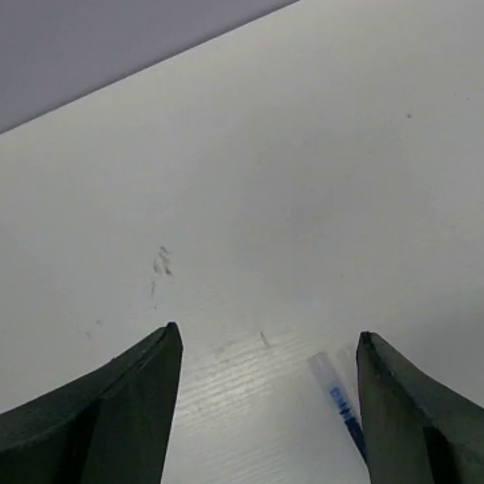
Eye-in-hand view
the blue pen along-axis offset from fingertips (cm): 13
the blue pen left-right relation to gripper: right
